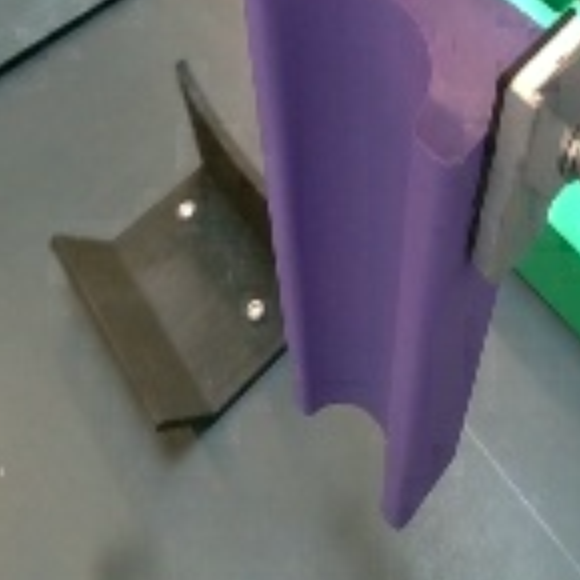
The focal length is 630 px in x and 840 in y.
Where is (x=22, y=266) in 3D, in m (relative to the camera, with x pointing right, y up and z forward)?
(-0.171, 0.012, 0.422)

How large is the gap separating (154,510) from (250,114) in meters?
0.217

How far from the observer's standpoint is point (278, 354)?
14.43 inches

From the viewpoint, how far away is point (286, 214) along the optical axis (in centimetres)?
17.7

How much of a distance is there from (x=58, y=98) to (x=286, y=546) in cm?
31.1

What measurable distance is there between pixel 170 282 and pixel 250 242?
0.052 m

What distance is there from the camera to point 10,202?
0.445m

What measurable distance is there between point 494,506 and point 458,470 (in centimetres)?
2.3

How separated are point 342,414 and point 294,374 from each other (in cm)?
12.0

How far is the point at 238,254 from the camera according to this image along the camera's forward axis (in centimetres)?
39.4

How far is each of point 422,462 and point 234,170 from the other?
20.3cm

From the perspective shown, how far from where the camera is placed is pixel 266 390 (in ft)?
1.190

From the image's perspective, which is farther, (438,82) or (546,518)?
(546,518)

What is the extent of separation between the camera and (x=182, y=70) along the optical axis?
1.229ft

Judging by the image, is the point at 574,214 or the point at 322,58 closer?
the point at 322,58

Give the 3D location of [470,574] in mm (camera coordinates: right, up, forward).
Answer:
(89, -106, 307)

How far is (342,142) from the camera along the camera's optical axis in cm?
16.1

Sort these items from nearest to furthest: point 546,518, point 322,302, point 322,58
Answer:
point 322,58 < point 322,302 < point 546,518

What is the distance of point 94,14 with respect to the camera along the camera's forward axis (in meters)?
0.518

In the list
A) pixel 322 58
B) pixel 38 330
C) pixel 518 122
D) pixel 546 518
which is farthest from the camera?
pixel 38 330

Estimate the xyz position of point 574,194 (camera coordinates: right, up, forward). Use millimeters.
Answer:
(156, 40, 329)

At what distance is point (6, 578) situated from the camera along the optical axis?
1.112 feet

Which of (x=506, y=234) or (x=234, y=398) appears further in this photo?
(x=234, y=398)
